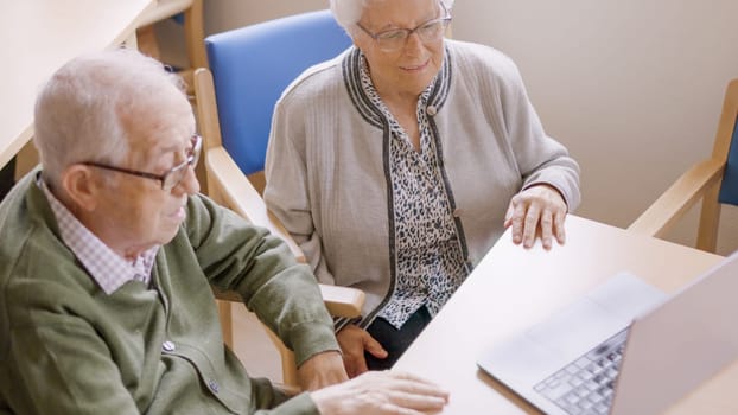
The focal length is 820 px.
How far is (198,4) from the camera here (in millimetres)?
2814

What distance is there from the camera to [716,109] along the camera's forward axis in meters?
2.22

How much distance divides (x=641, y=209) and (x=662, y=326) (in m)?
1.64

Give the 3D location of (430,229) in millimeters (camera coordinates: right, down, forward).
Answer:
(124, 45, 1673)

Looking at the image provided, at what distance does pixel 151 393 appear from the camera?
3.90 feet

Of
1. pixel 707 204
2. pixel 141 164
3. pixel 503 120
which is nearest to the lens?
pixel 141 164

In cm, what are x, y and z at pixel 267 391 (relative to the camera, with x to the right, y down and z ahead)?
(-18, 32, 142)

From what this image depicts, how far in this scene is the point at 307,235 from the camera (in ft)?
5.53

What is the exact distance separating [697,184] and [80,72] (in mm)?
1342

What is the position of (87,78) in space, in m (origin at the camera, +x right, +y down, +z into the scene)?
(-0.36, -0.16, 1.04)

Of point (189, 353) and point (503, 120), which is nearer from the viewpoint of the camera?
point (189, 353)

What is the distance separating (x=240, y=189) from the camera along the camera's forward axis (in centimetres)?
177

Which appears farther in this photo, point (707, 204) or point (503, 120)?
point (707, 204)

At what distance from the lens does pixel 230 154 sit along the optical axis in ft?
6.38

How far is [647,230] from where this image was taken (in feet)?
5.37

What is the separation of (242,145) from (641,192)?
1209 mm

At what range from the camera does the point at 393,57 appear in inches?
61.4

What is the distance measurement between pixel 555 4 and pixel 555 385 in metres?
1.47

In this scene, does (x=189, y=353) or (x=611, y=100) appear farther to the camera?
(x=611, y=100)

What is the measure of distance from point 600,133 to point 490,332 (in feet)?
4.37

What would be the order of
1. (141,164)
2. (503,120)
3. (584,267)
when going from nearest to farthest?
1. (141,164)
2. (584,267)
3. (503,120)

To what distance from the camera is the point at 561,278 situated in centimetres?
135

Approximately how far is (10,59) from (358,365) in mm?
1148
